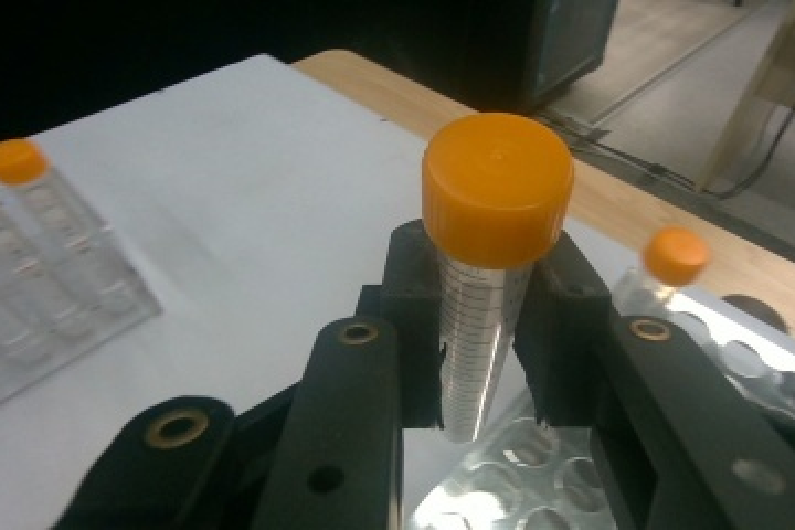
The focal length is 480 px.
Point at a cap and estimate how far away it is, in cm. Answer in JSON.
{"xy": [16, 162], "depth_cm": 20.8}
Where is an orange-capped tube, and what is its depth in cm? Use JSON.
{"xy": [497, 215], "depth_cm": 6.7}
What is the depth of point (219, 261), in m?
0.332
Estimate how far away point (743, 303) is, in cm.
34.8
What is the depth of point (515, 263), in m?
0.077
